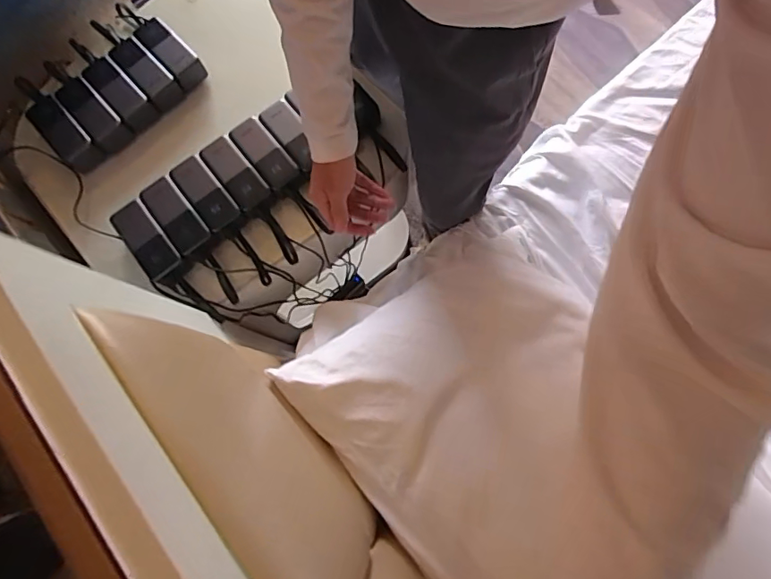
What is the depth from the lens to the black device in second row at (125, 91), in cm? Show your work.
Opposite edges: (91, 61), (149, 126)
Physical size parallel to the image plane ≈ 14.5 cm
Size in the image = √((149 - 91)² + (126 - 61)²) = 87 px
Focal length ≈ 500 px
Distance from the camera = focal length × physical size / size in the image = 500 × 14.5 / 87 = 83.3 cm
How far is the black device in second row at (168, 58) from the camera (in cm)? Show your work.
Opposite edges: (141, 18), (200, 84)
Physical size parallel to the image plane ≈ 15.1 cm
Size in the image = √((200 - 141)² + (84 - 18)²) = 89 px
Distance from the camera = focal length × physical size / size in the image = 500 × 15.1 / 89 = 84.8 cm
